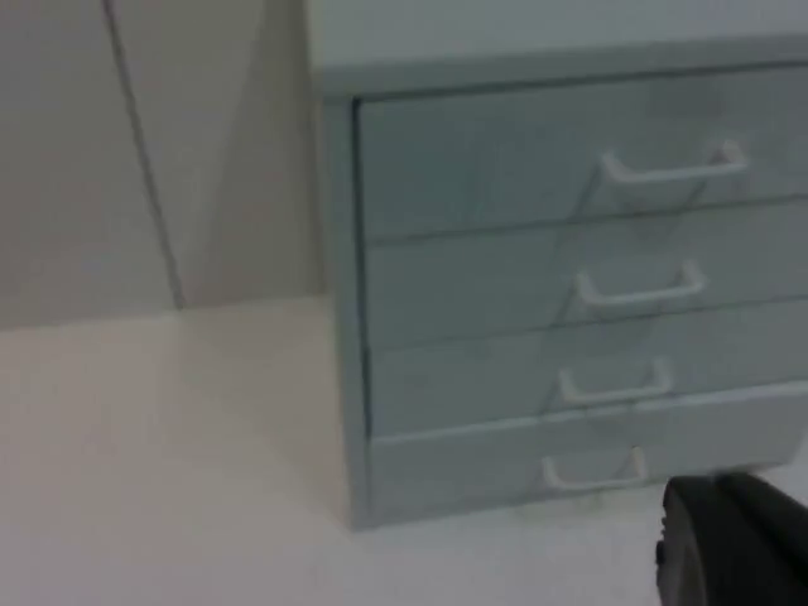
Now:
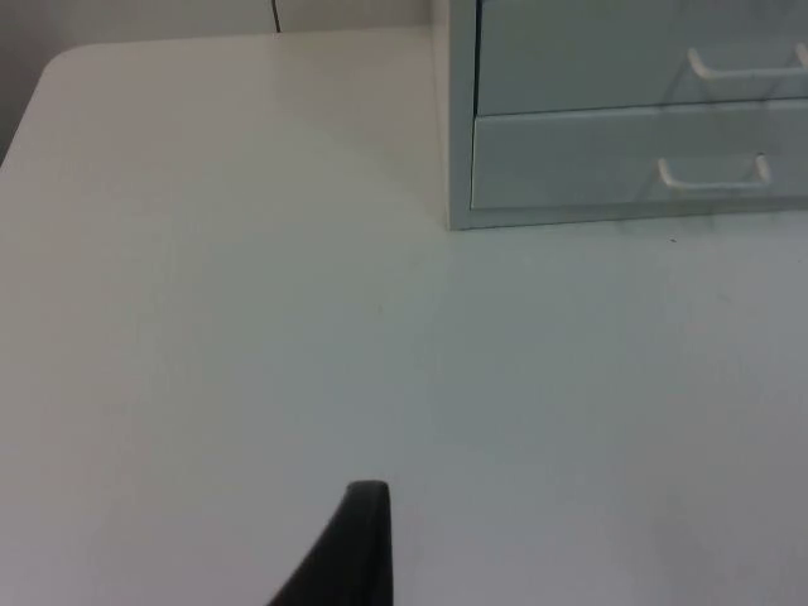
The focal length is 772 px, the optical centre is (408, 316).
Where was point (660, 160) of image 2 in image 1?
[545, 460]
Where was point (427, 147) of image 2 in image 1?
[326, 431]
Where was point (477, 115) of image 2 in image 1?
[370, 437]
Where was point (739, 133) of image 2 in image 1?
[613, 432]
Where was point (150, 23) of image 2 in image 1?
[46, 311]
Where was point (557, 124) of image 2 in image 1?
[446, 438]
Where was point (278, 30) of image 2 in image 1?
[178, 307]
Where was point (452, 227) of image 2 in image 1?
[354, 528]
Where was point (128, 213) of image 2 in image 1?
[16, 536]
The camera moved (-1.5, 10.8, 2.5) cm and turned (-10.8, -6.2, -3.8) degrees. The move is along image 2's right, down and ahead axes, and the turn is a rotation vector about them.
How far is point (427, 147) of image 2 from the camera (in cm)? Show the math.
Match in image 1: (326, 431)
Lens distortion: small
Without the rotation = (326, 431) rotated by (10.8, 6.2, 3.8) degrees = (408, 282)
Parallax in y = 282 - 147 = 135 px
Pixels from centre = 282 - 316 = -34 px
Depth = (focal length * move down - pixels from centre * move ahead) / parallax = (772 * 10.8 - (-34) * 2.5) / 135 = (8337.6 - (-85)) / 135 = 8422.6 / 135 = 62.4 cm
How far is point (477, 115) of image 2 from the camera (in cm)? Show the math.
Match in image 1: (370, 437)
Lens distortion: small
Without the rotation = (370, 437) rotated by (10.8, 6.2, 3.8) degrees = (451, 290)
Parallax in y = 290 - 115 = 175 px
Pixels from centre = 290 - 316 = -26 px
Depth = (focal length * move down - pixels from centre * move ahead) / parallax = (772 * 10.8 - (-26) * 2.5) / 175 = (8337.6 - (-65)) / 175 = 8402.6 / 175 = 48.0 cm
